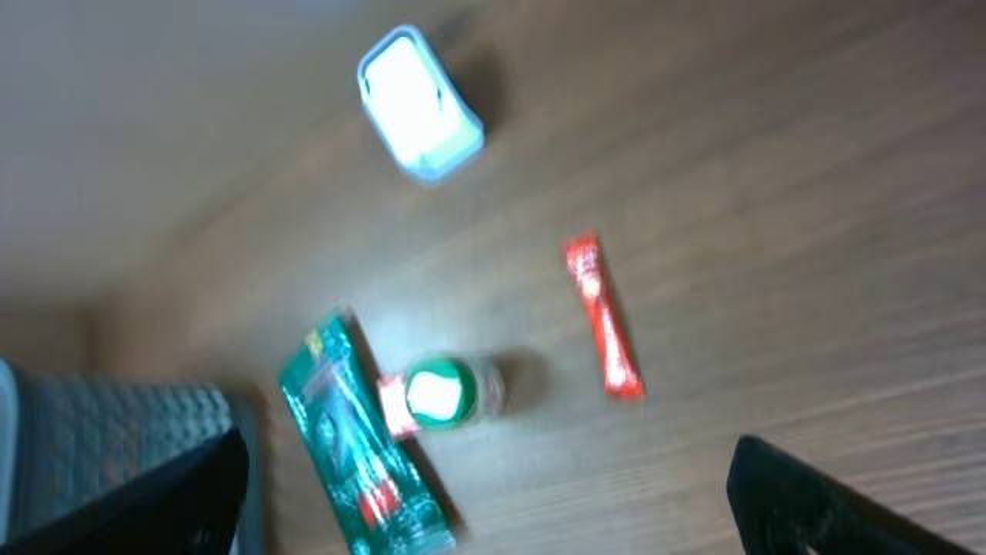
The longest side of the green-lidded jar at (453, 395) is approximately 9.5 centimetres.
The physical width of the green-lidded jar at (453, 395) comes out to 6.0 centimetres.
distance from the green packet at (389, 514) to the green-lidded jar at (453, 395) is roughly 19.3 centimetres
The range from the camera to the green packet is 53.0 centimetres.
